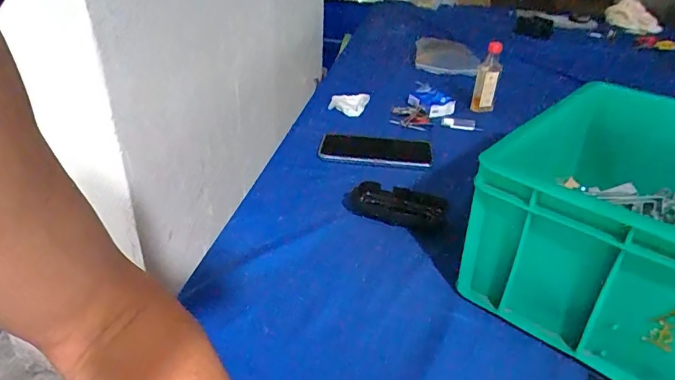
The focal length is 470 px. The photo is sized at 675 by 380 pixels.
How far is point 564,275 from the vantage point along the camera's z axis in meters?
0.38

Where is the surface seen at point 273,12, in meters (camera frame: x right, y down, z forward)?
(-0.157, -0.436, 1.145)

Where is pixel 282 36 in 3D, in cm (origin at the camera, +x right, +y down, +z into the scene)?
(-13.7, -38.6, 117.2)

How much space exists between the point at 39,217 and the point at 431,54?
89.8 centimetres

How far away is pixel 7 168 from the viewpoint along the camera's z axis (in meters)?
0.23

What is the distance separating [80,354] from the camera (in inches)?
11.24

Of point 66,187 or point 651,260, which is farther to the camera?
point 651,260

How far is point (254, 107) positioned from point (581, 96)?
36.19 inches

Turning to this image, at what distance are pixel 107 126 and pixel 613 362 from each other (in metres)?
0.70

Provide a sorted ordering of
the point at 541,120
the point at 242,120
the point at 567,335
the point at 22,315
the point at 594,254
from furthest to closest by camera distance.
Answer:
the point at 242,120 → the point at 541,120 → the point at 567,335 → the point at 594,254 → the point at 22,315

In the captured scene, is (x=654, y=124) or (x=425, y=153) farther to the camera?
(x=425, y=153)

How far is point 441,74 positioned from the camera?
1.02 meters

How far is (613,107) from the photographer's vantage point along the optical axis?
1.671 ft

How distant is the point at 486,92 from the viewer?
894mm

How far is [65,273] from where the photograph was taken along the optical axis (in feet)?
0.85

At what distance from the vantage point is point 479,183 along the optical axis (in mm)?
380

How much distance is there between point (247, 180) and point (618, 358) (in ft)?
3.42

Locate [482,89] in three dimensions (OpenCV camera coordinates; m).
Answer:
(0.274, -0.190, 0.880)

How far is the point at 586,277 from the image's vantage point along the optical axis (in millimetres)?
367

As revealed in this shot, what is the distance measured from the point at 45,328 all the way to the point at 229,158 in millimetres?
943

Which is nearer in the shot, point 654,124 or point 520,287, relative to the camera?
point 520,287

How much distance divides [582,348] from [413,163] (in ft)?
1.08

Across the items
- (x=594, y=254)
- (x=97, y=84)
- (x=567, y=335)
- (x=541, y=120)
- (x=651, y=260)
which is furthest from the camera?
(x=97, y=84)
